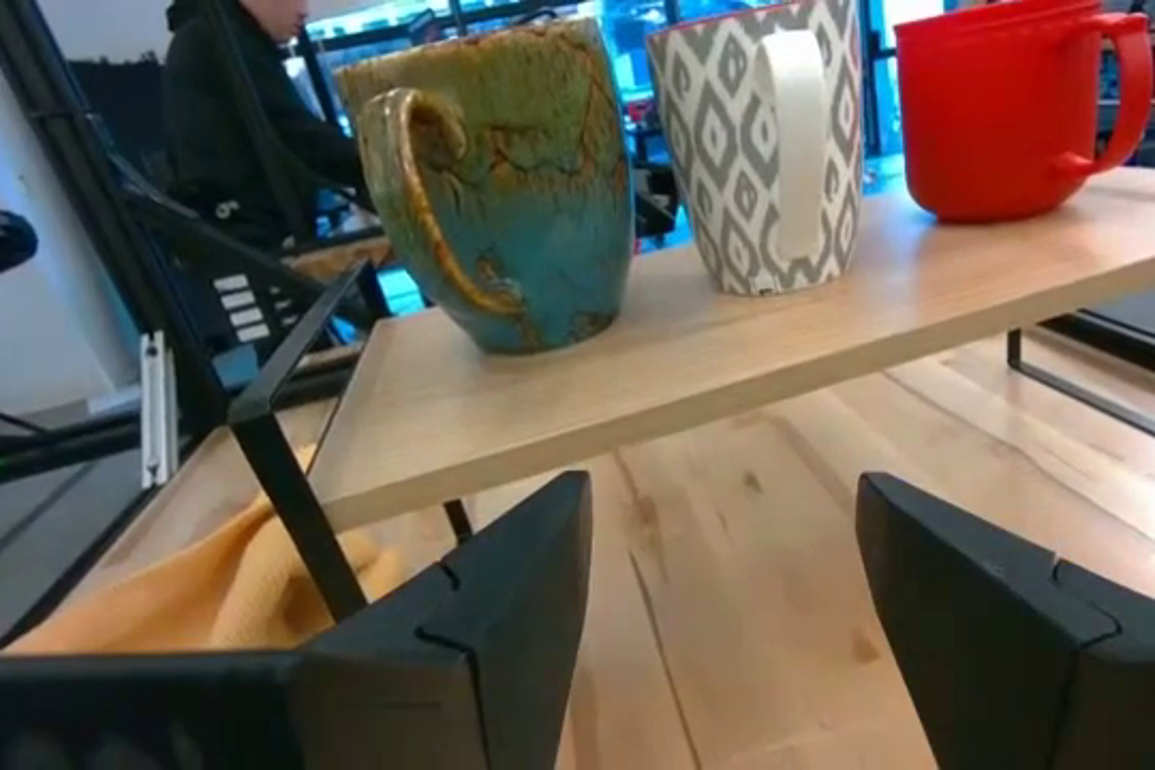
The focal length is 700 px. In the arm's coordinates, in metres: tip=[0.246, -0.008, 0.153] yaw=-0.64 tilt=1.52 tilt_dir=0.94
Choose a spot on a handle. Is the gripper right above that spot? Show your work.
Handle: pixel (1134, 71)
Going straight down, the gripper lands: below the picture
Error right in the picture ≈ 0.168 m
Error up in the picture ≈ 0.188 m
Picture right, in the arm's axes = (cos(yaw), sin(yaw)) = (cos(-0.64), sin(-0.64)) = (0.802, -0.597)
Picture up, in the arm's axes = (-sin(yaw), cos(yaw)) = (0.597, 0.802)
Move = error right × picture right + error up × picture up = 0.168 × (0.802, -0.597) + 0.188 × (0.597, 0.802) = (0.247, 0.050) m
Goal = tip + move = (0.246, -0.008) + (0.247, 0.050) = (0.493, 0.042) m
Length of the move = √(0.247² + 0.050²) = 0.252 m
Lined up (within 0.02 m)? 0.252 ≥ 0.02, so no
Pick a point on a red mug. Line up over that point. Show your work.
Red mug: pixel (1002, 161)
Going straight down, the gripper lands: below the picture
Error right in the picture ≈ 0.130 m
Error up in the picture ≈ 0.217 m
Picture right, in the arm's axes = (cos(yaw), sin(yaw)) = (cos(-0.64), sin(-0.64)) = (0.802, -0.597)
Picture up, in the arm's axes = (-sin(yaw), cos(yaw)) = (0.597, 0.802)
Move = error right × picture right + error up × picture up = 0.130 × (0.802, -0.597) + 0.217 × (0.597, 0.802) = (0.234, 0.096) m
Goal = tip + move = (0.246, -0.008) + (0.234, 0.096) = (0.480, 0.088) m
Length of the move = √(0.234² + 0.096²) = 0.253 m
Lined up to begin with (within 0.02 m)? 0.253 ≥ 0.02, so no
